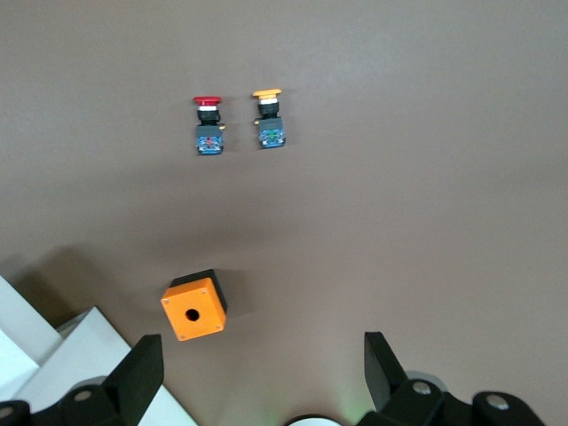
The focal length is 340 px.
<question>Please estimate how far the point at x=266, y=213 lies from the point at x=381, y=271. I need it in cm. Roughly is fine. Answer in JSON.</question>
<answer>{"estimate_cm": 21}</answer>
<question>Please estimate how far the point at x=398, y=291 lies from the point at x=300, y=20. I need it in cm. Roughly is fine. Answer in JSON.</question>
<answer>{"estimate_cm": 44}</answer>
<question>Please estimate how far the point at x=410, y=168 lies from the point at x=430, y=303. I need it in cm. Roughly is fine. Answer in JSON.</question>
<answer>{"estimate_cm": 25}</answer>
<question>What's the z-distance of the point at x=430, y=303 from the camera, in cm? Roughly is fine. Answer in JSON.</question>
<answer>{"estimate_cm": 59}</answer>
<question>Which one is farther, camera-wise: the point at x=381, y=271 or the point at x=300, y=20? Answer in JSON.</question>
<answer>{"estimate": "point at x=381, y=271"}</answer>
